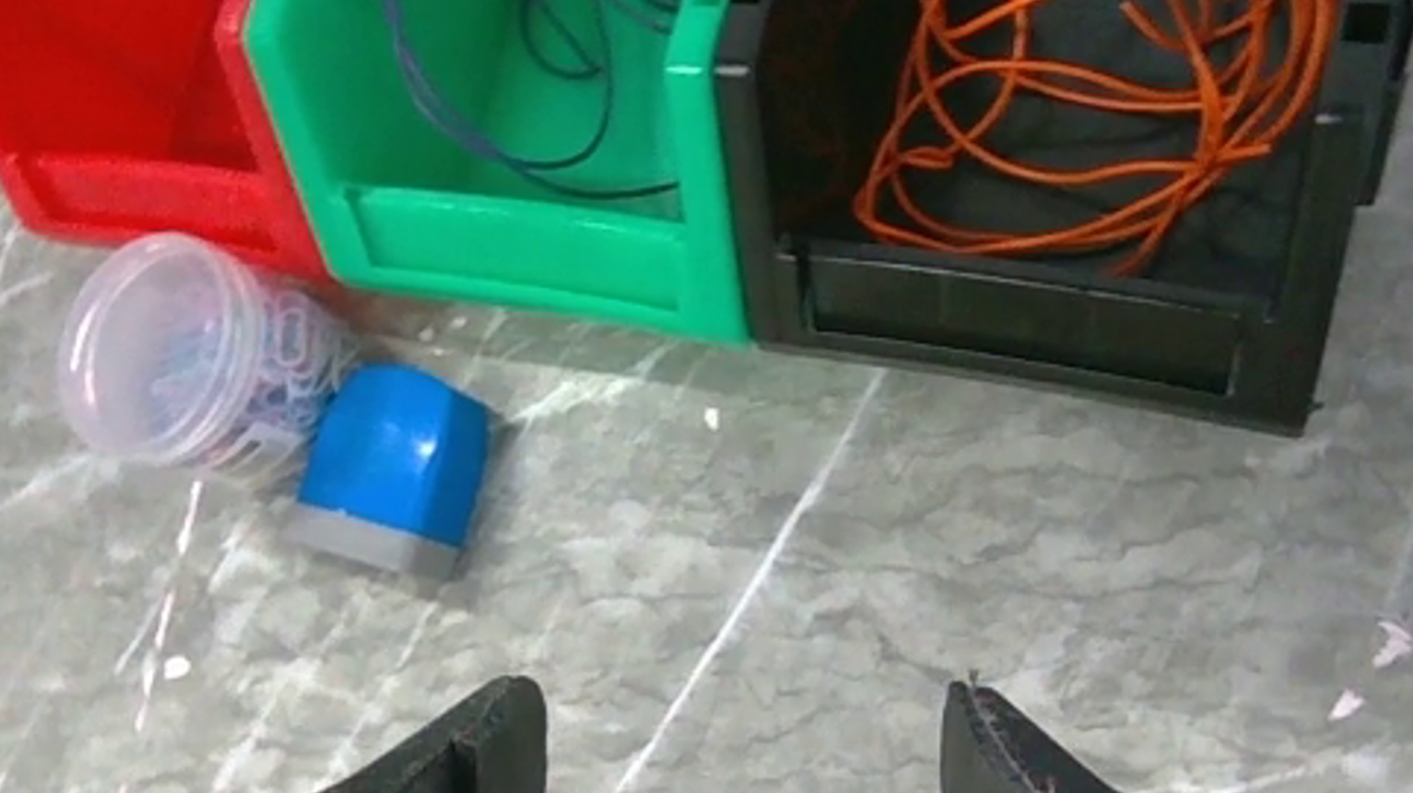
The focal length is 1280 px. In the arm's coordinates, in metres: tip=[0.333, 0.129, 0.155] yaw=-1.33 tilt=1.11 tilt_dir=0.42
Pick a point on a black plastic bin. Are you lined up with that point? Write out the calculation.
Black plastic bin: pixel (1194, 336)
Where the gripper would land if lowered straight down: (988, 764)
Gap right in the picture ~ 0.051 m
Gap up in the picture ~ 0.079 m
Picture right, in the arm's axes = (cos(yaw), sin(yaw)) = (cos(-1.33), sin(-1.33)) = (0.238, -0.971)
Picture up, in the arm's axes = (-sin(yaw), cos(yaw)) = (0.971, 0.238)
Move = gap right * picture right + gap up * picture up = 0.051 * (0.238, -0.971) + 0.079 * (0.971, 0.238) = (0.089, -0.031) m
Goal = tip + move = (0.333, 0.129) + (0.089, -0.031) = (0.422, 0.098) m
Length of the move = sqrt(0.089**2 + (-0.031)**2) = 0.094 m
Lined up (within 0.02 m)? 0.094 >= 0.02, so no
